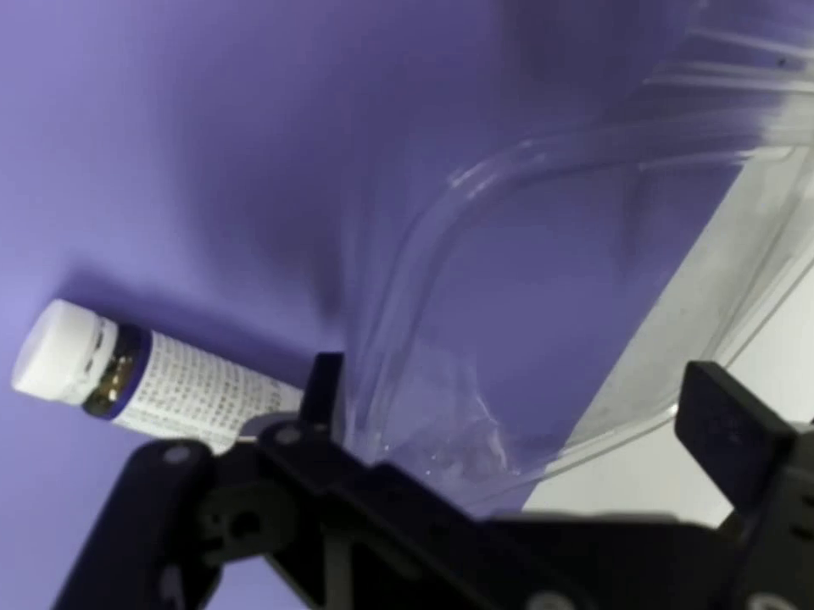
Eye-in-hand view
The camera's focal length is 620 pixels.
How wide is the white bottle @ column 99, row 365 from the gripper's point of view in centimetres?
2.3

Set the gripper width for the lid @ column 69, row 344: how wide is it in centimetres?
1.9

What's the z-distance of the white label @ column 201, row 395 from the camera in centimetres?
15.2

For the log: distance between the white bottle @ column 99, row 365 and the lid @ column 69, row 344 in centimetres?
0.8

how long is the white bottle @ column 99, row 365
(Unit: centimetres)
5.4

